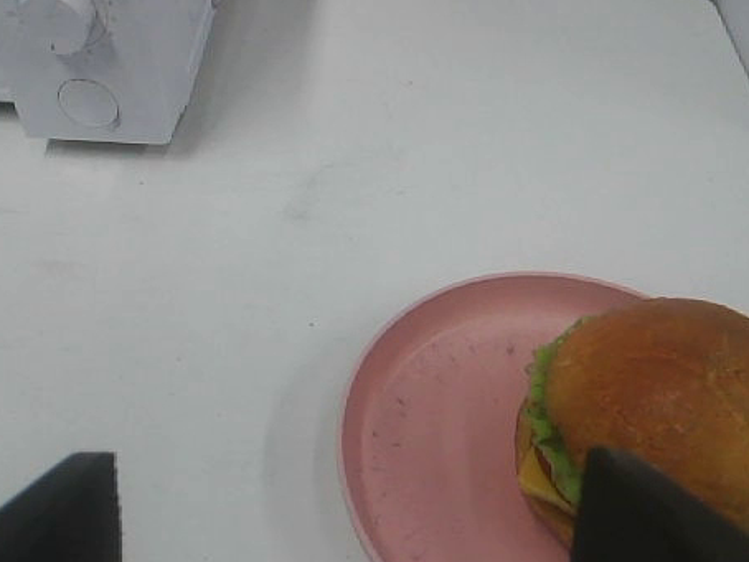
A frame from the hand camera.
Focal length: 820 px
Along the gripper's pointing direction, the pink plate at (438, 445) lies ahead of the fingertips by 24.2 centimeters.
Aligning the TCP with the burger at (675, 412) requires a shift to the right.
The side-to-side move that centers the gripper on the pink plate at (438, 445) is 4.9 centimeters to the right.
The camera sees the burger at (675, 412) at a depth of 29.8 centimeters.
